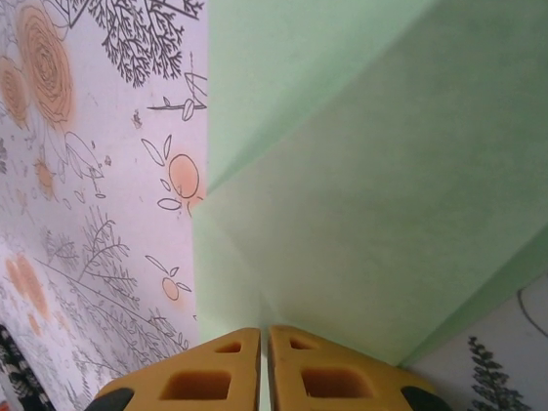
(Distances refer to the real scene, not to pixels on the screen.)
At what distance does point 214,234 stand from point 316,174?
0.118ft

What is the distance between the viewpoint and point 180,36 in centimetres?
8.2

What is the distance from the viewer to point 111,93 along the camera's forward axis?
0.350ft

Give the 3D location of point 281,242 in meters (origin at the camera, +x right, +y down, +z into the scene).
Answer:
(0.002, 0.008, 0.080)

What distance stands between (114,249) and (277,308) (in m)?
0.080

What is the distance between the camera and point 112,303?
158 millimetres

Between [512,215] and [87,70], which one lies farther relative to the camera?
[87,70]

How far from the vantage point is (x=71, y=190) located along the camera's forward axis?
0.491 ft

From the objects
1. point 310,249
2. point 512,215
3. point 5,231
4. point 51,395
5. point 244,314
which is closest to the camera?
point 512,215

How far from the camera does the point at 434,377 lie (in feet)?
0.220

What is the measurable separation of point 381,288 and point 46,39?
0.129 m

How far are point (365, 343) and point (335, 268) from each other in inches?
0.62

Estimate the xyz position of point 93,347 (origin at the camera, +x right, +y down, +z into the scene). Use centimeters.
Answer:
(-9.5, 7.4, 19.8)

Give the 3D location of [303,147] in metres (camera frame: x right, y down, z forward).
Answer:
(0.005, -0.010, 0.069)

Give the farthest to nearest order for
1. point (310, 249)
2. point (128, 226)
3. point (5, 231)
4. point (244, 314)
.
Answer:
point (5, 231)
point (128, 226)
point (244, 314)
point (310, 249)

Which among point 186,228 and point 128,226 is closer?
point 186,228

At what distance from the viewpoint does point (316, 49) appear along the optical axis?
6.2 centimetres

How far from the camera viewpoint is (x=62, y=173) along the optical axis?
0.151 metres

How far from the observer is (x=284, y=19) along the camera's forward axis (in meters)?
0.064

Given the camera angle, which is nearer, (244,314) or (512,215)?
(512,215)

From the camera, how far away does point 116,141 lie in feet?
0.373

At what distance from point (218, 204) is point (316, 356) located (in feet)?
0.129
